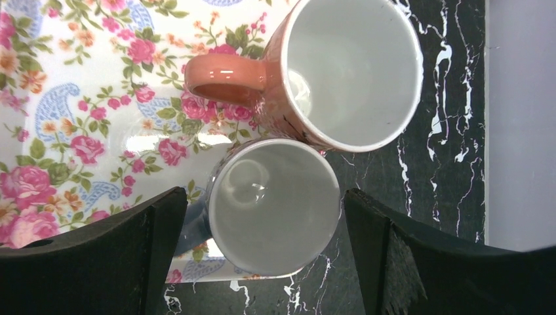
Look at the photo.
Query: If you faced the camera, which of your ears, right or left, would be farther from the pink floral tray at x=113, y=138?
A. right B. left
Result: B. left
Query: If this photo were flipped vertically, which side would the pink floral tray at x=113, y=138 be on, left or right?
A. right B. left
Result: B. left
